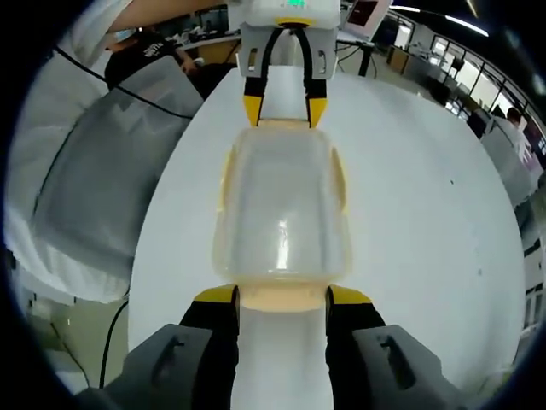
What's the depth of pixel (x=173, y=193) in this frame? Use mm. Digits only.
243
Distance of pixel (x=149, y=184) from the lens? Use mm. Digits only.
271
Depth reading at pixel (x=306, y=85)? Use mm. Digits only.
160
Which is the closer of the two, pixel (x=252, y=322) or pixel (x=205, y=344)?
pixel (x=205, y=344)
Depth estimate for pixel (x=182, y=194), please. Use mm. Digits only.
242
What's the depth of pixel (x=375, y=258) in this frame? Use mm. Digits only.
200
